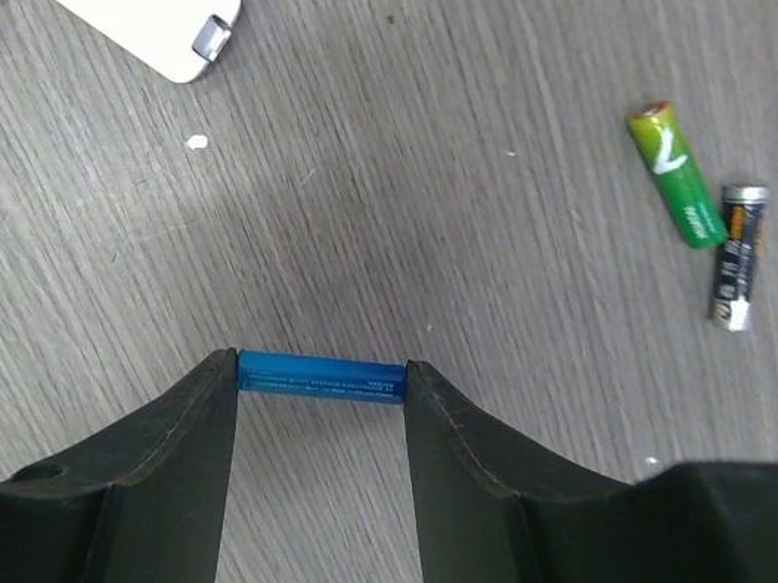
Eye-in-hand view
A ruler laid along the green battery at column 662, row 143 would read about 4.3 cm.
